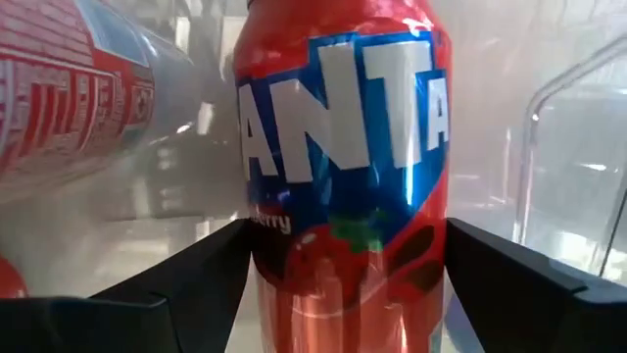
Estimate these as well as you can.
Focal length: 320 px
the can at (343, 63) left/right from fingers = 0.5 cm left
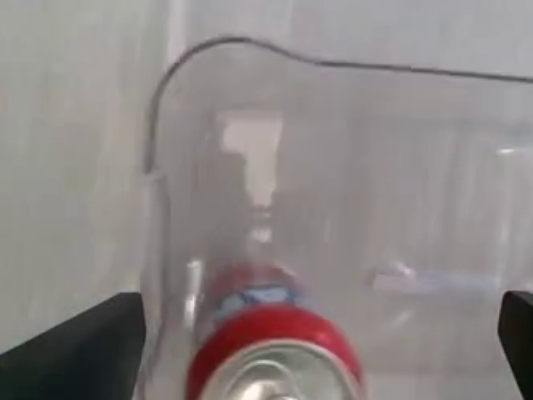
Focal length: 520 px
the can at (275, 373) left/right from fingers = 1.2 cm left
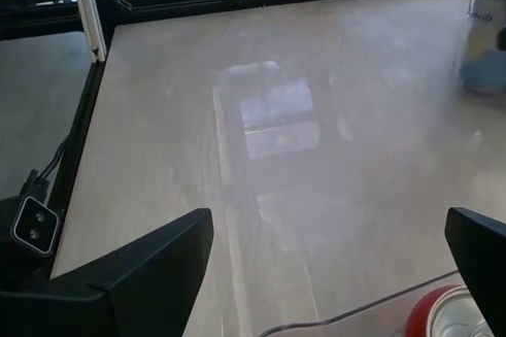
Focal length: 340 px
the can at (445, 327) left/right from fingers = 5.7 cm right
